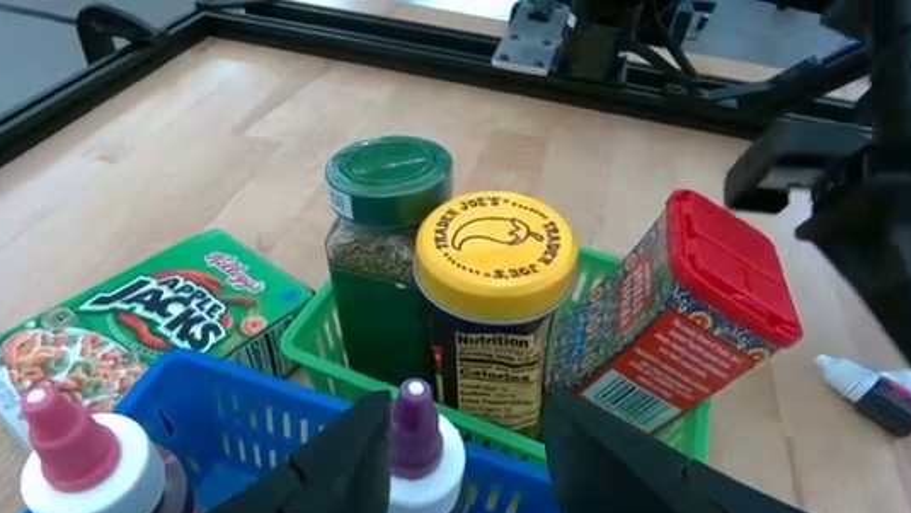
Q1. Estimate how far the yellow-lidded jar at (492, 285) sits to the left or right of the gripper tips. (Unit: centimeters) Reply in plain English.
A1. The lateral offset of the yellow-lidded jar at (492, 285) from the gripper fingertips is 1.2 cm right.

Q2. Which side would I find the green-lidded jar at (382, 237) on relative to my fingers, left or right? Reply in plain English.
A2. To center on the green-lidded jar at (382, 237), the arm must translate left.

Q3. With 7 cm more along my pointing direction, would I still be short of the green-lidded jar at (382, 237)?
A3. Yes.

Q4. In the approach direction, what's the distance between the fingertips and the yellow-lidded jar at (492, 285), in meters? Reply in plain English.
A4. Depth-wise, along the approach, the yellow-lidded jar at (492, 285) lies in front of the fingers by 0.048 m.

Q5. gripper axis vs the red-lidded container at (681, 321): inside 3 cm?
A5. No.

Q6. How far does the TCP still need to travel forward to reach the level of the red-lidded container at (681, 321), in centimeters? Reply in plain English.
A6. Ignoring sideways offset, the red-lidded container at (681, 321) is ahead of the fingertips along the gripper's axis by 6.6 cm.

